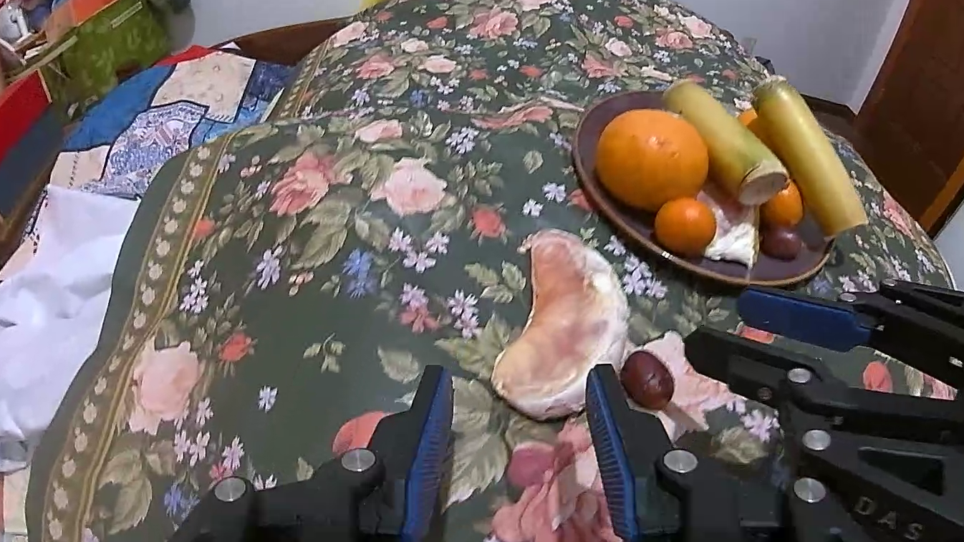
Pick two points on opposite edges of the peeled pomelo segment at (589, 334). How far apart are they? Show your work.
Actual size ≈ 4.2 cm
Edges: (527, 320), (624, 343)
Apparent size = √((624 − 527)² + (343 − 320)²) = 100 px
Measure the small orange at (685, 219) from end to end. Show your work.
Actual size ≈ 3.0 cm
Edges: (685, 197), (685, 255)
Apparent size = 255 − 197 = 58 px
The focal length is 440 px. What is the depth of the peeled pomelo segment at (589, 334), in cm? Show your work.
Distance from the camera = focal length × actual size / apparent size = 440 × 4.2 / 100 = 18.5 cm
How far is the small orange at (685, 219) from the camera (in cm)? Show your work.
Distance from the camera = focal length × actual size / apparent size = 440 × 3.0 / 58 = 22.8 cm
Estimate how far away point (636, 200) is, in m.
0.234
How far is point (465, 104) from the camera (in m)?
0.390
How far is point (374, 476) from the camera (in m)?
0.071
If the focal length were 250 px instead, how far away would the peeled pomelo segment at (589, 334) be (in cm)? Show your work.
Distance from the camera = focal length × actual size / apparent size = 250 × 4.2 / 100 = 10.5 cm
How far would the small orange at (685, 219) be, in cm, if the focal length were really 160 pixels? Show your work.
Distance from the camera = focal length × actual size / apparent size = 160 × 3.0 / 58 = 8.3 cm
